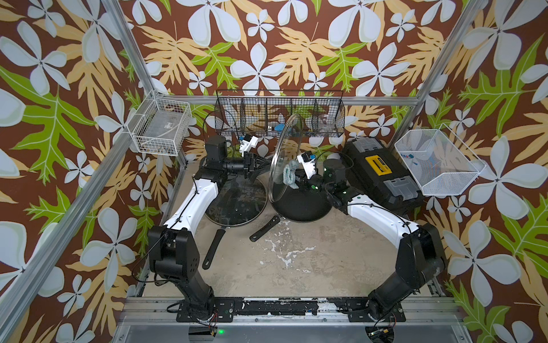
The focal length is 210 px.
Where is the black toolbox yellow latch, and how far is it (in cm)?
(388, 180), 90.4 cm
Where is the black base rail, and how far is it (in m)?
(357, 309), 0.755 m
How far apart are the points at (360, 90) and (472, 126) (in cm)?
42.6
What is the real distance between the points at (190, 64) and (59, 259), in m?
0.768
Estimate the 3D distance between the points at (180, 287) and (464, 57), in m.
1.189
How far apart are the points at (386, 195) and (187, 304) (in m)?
0.837
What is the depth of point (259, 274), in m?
0.841
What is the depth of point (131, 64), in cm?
81.3
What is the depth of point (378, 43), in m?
0.792
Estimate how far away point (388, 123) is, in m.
1.080
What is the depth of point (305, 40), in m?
0.777
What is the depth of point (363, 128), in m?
1.100
